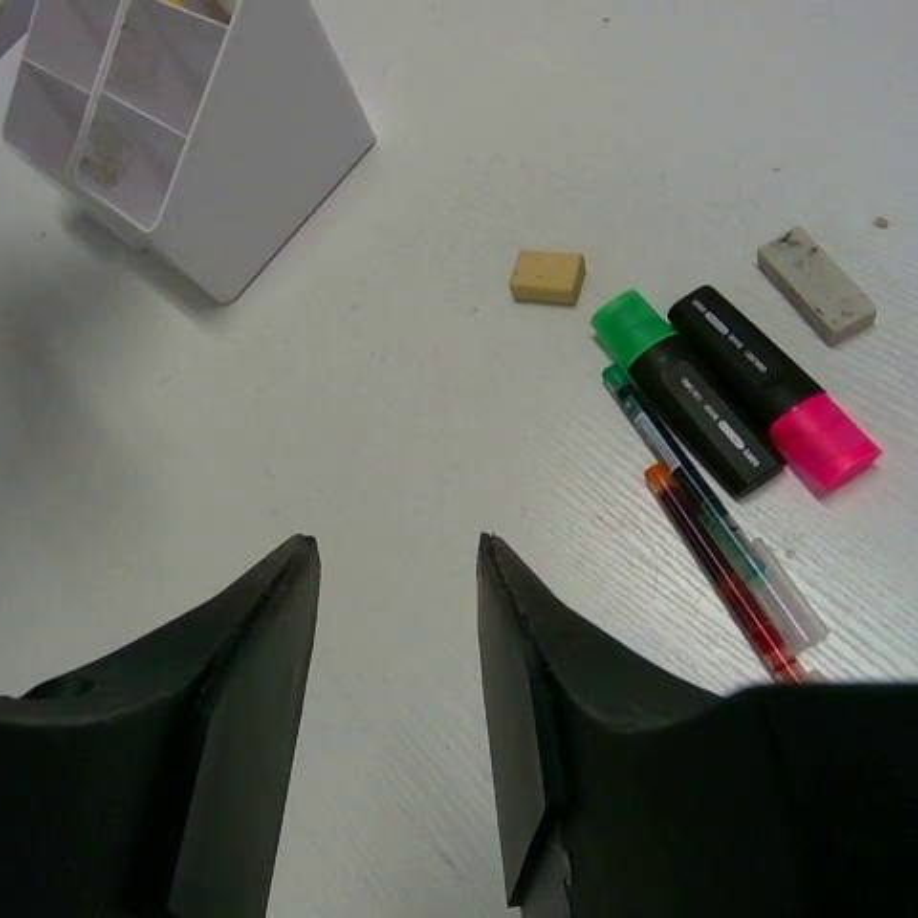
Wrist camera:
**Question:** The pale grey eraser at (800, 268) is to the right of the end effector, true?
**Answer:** Yes.

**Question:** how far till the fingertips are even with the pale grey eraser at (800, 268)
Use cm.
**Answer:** 19 cm.

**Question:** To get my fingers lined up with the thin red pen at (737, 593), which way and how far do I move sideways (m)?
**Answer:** 0.12 m right.

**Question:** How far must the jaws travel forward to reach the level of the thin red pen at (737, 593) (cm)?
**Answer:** 6 cm.

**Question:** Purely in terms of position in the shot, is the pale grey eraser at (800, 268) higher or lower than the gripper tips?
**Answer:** Higher.

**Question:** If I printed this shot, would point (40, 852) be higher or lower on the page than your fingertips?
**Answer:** Lower.

